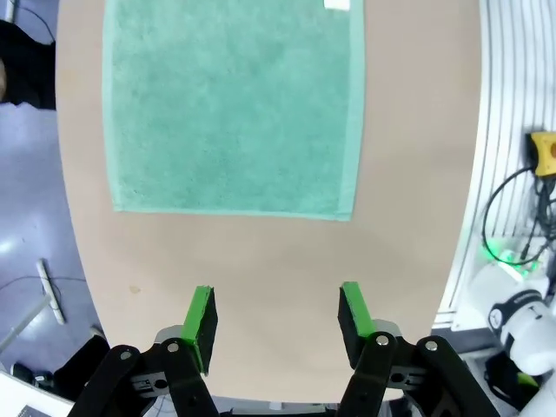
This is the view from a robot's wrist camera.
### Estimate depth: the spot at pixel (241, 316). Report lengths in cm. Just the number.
47.5

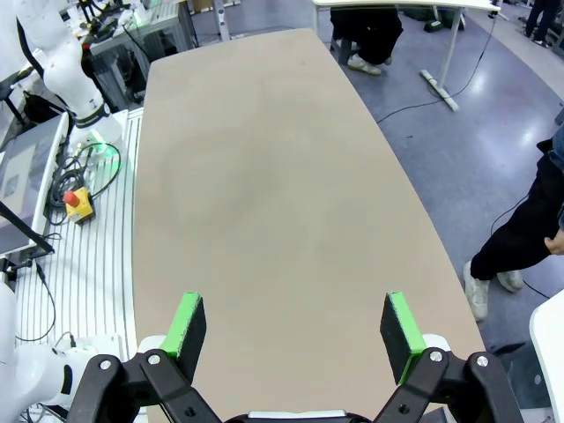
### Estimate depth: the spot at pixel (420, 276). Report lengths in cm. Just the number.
54.0

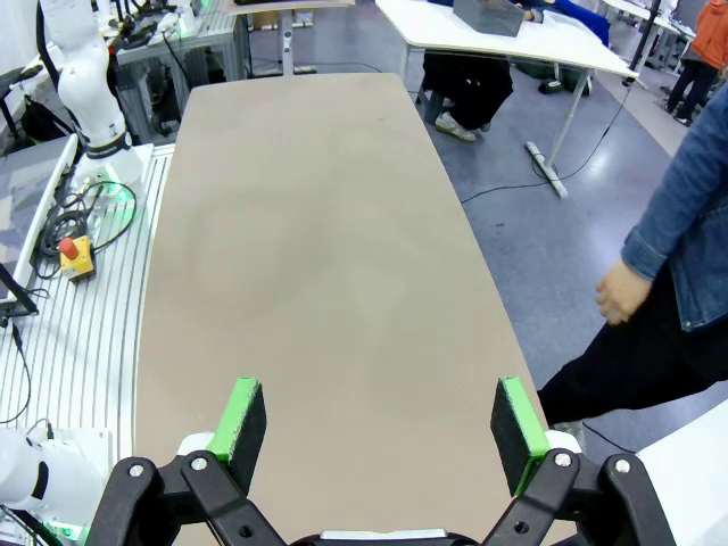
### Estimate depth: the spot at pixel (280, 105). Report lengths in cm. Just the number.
97.2

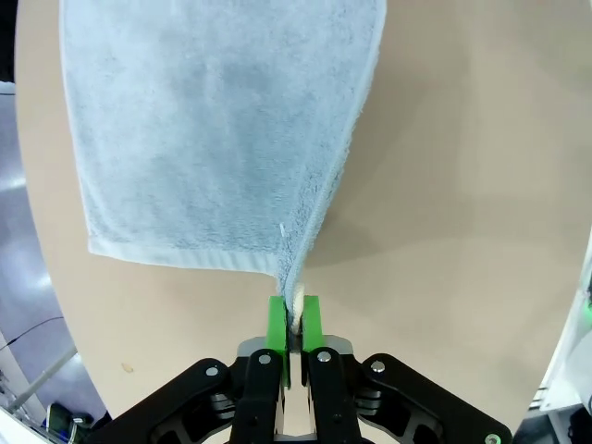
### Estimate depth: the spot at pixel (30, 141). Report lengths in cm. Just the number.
29.5

